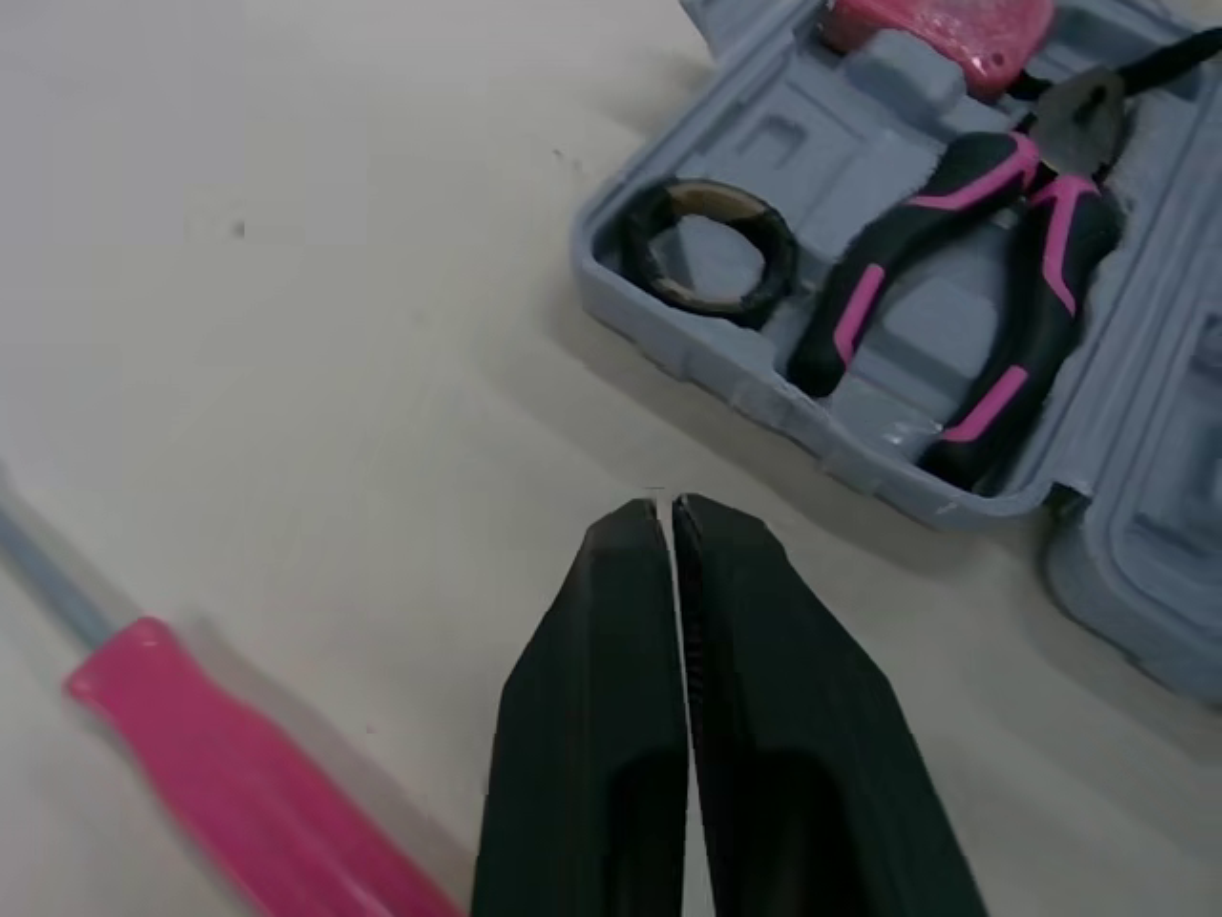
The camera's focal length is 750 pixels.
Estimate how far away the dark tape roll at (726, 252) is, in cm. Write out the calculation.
Actual span: about 4.2 cm
Endpoints: (621, 226), (794, 270)
Apparent span = sqrt((794 - 621)^2 + (270 - 226)^2) = 179 px
Distance from the camera = focal length * actual span / apparent span = 750 * 4.2 / 179 = 17.6 cm
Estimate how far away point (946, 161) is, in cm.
19.6
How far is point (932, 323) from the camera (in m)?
0.173
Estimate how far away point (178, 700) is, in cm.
13.2
